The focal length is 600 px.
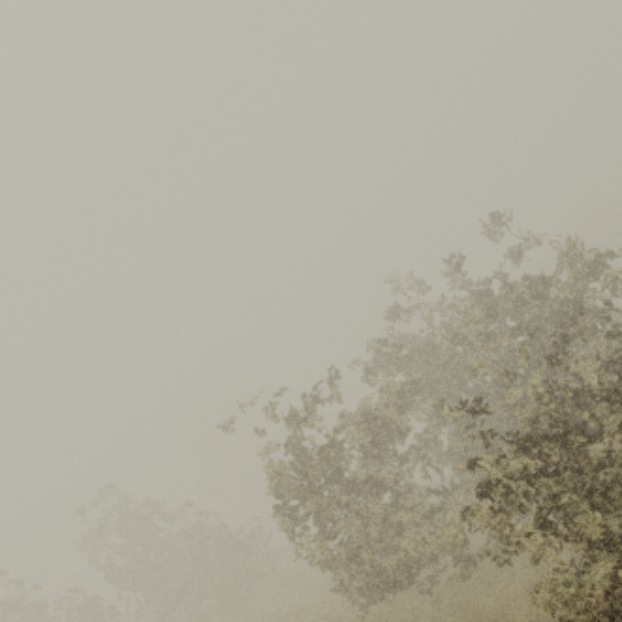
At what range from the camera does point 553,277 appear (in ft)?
37.9

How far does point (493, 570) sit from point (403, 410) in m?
4.35

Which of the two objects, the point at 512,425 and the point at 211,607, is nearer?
the point at 512,425

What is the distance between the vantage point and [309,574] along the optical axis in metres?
26.3

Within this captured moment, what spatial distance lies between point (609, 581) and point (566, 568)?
0.51 m

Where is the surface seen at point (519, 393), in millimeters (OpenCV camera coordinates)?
(3153, 1254, 8572)

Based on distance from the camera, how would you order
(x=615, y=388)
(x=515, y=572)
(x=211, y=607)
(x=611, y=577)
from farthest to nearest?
(x=211, y=607) → (x=515, y=572) → (x=615, y=388) → (x=611, y=577)

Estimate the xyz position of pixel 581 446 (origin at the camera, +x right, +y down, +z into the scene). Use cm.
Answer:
(338, 168, 687)

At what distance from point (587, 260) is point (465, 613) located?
734 cm

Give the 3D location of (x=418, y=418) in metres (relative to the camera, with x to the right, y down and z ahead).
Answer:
(2.55, 2.55, 13.69)

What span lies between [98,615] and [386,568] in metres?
19.3

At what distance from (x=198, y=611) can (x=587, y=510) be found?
95.3ft

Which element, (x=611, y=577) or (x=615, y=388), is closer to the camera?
(x=611, y=577)

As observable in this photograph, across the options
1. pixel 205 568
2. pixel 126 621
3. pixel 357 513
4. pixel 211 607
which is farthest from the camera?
pixel 126 621

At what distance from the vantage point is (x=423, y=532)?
11.5m

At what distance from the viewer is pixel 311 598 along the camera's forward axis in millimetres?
19291

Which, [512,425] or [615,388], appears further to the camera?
[512,425]

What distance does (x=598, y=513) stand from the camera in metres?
5.46

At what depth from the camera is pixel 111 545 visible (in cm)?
2797

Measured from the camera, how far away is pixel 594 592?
5.53 metres

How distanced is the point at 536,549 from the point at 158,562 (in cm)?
2527

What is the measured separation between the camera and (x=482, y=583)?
42.8ft

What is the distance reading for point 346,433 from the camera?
478 inches
